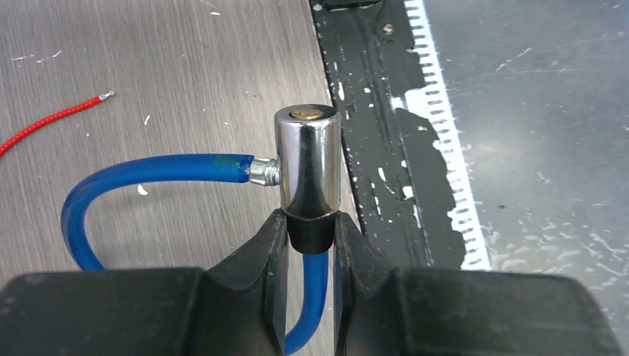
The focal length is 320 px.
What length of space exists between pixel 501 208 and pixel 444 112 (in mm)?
122

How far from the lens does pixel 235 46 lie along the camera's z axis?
316 millimetres

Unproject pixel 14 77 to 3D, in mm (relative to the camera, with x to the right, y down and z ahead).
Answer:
(-260, -88, 276)

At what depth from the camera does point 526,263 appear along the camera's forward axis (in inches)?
13.69

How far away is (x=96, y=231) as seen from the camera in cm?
27.5

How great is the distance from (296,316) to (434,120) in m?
0.24

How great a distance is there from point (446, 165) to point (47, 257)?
38.2 centimetres

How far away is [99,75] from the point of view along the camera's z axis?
289 millimetres

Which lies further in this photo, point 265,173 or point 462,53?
point 462,53

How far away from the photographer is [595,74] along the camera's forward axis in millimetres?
393

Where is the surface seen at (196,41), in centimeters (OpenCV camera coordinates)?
(-11.5, -13.3, 30.9)

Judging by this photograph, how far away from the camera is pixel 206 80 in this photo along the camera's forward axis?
30.7cm

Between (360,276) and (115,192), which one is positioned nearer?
(360,276)

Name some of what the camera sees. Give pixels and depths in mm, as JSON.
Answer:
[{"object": "chrome lock cylinder", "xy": [308, 165], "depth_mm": 116}]

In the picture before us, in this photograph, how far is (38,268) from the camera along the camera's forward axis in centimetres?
26.4

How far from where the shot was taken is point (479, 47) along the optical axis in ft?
1.20

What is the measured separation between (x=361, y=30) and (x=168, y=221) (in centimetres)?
27.3

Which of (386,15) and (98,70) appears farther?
(386,15)
